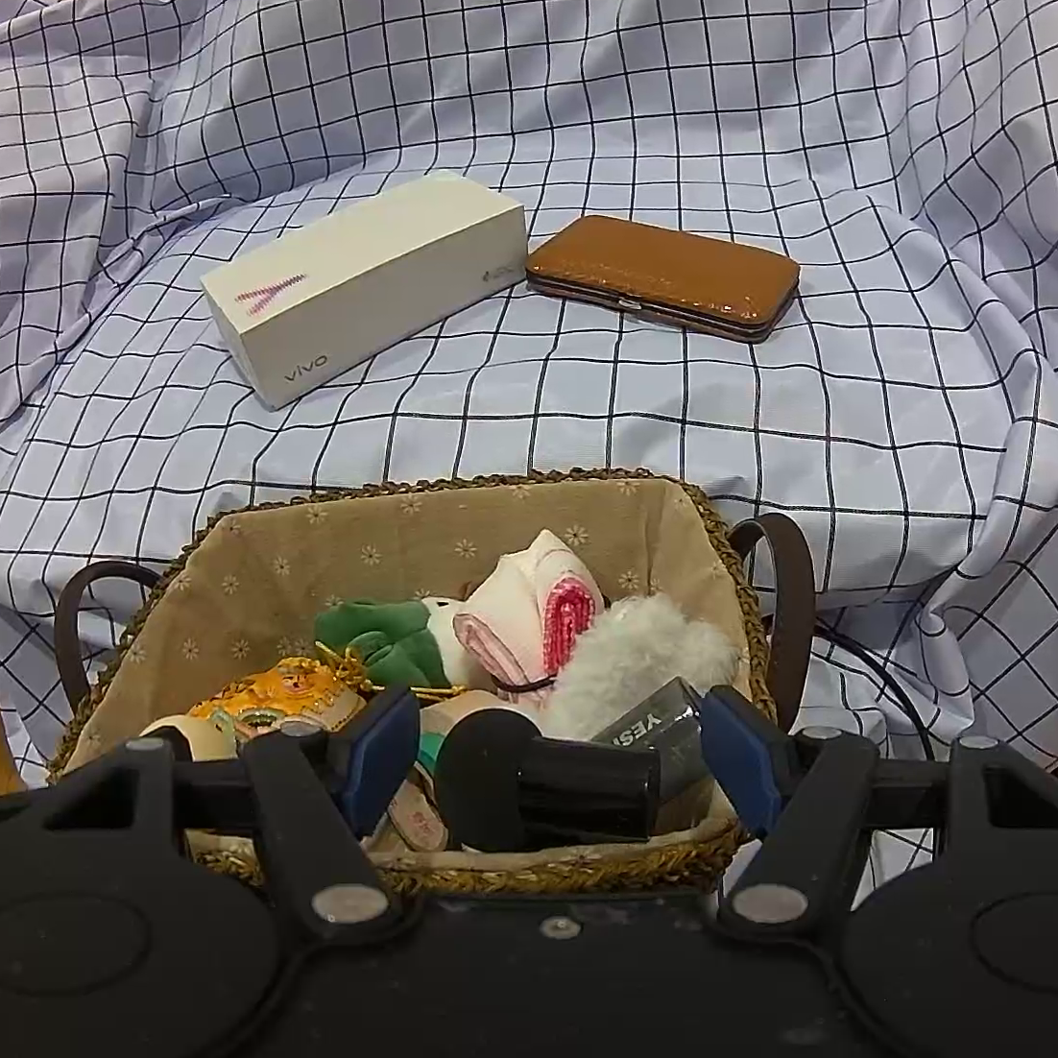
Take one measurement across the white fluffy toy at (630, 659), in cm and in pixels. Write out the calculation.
True size ≈ 5.1 cm
Endpoints: (554, 690), (713, 626)
Apparent size = √((713 - 554)² + (690 - 626)²) = 171 px
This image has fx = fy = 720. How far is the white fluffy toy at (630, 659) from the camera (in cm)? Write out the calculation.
Depth = focal length × true size / apparent size = 720 × 5.1 / 171 = 21.5 cm
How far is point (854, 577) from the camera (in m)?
0.300
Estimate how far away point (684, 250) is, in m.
0.393
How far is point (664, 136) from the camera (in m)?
0.514
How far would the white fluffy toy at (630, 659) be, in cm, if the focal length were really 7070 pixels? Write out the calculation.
Depth = focal length × true size / apparent size = 7070 × 5.1 / 171 = 210.9 cm
